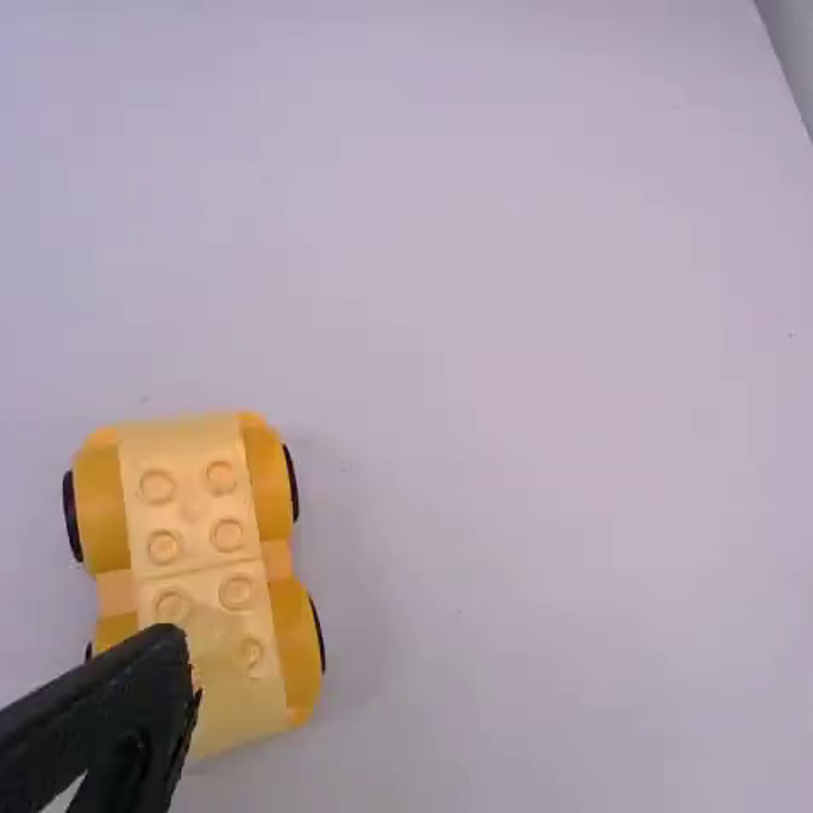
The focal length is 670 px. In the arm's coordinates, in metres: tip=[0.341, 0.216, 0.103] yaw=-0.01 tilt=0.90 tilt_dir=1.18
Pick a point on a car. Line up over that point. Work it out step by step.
Car: pixel (182, 508)
Where the gripper would land: (327, 663)
Gap right in the image ≈ -0.049 m
Gap up in the image ≈ 0.039 m
Image right, in the arm's axes = (cos(yaw), sin(yaw)) = (cos(-0.01), sin(-0.01)) = (1.000, -0.010)
Image up, in the arm's axes = (-sin(yaw), cos(yaw)) = (0.010, 1.000)
Move = gap right * image right + gap up * image up = -0.049 * (1.000, -0.010) + 0.039 * (0.010, 1.000) = (-0.049, 0.039) m
Goal = tip + move = (0.341, 0.216) + (-0.049, 0.039) = (0.292, 0.255) m
Length of the move = sqrt((-0.049)^2 + 0.039^2) = 0.063 m
Lined up already (within 0.02 m)? 0.063 >= 0.02, so no
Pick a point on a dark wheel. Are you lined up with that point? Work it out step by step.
Dark wheel: pixel (68, 478)
Where the gripper would land: (327, 663)
Gap right in the image ≈ -0.079 m
Gap up in the image ≈ 0.047 m
Image right, in the arm's axes = (cos(yaw), sin(yaw)) = (cos(-0.01), sin(-0.01)) = (1.000, -0.010)
Image up, in the arm's axes = (-sin(yaw), cos(yaw)) = (0.010, 1.000)
Move = gap right * image right + gap up * image up = -0.079 * (1.000, -0.010) + 0.047 * (0.010, 1.000) = (-0.079, 0.048) m
Goal = tip + move = (0.341, 0.216) + (-0.079, 0.048) = (0.262, 0.264) m
Length of the move = sqrt((-0.079)^2 + 0.048^2) = 0.092 m
Lined up (within 0.02 m)? 0.092 >= 0.02, so no
